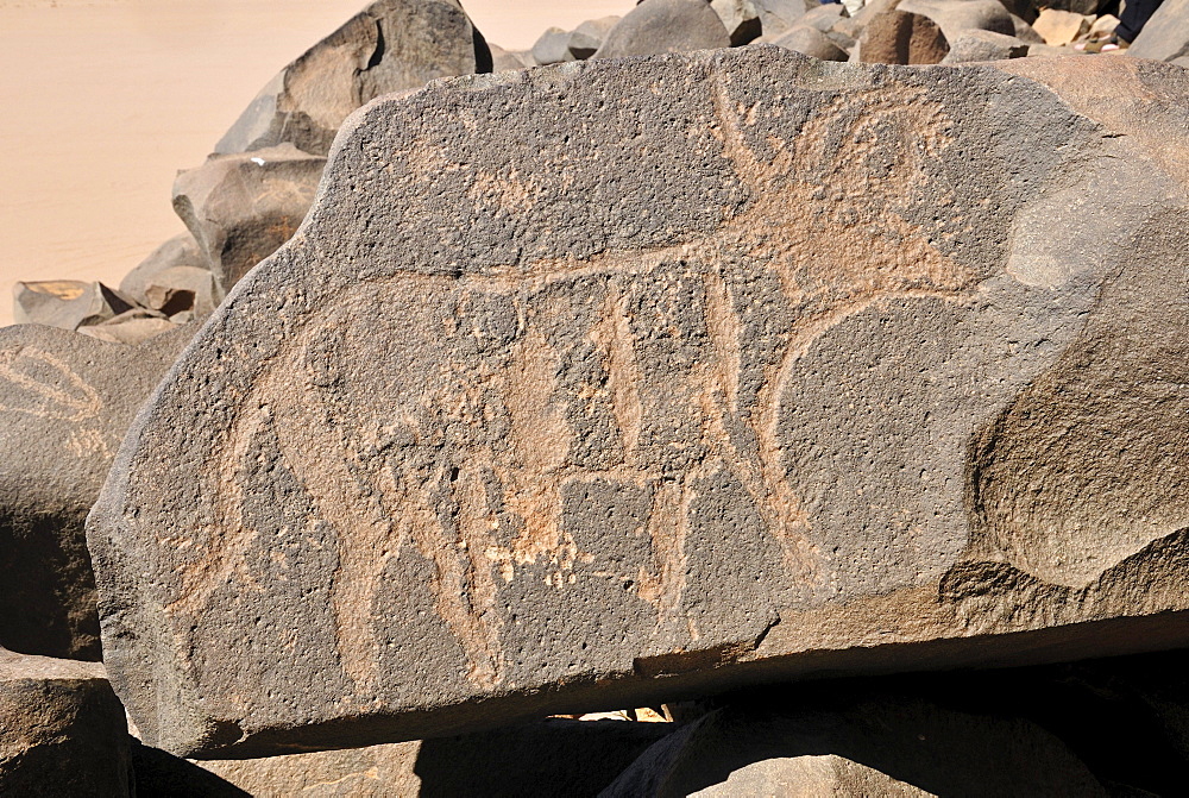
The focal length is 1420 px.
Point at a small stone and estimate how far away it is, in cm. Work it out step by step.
Location: (65, 303)
Opposite edges: (13, 303), (134, 303)
Size in pixels = 134 − 13 = 121 px
True size ≈ 25.0 cm
Depth = focal length × true size / size in pixels = 1420 × 25.0 / 121 = 293.4 cm
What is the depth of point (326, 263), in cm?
130.7
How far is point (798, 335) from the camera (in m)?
1.30
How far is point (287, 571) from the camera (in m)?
1.26
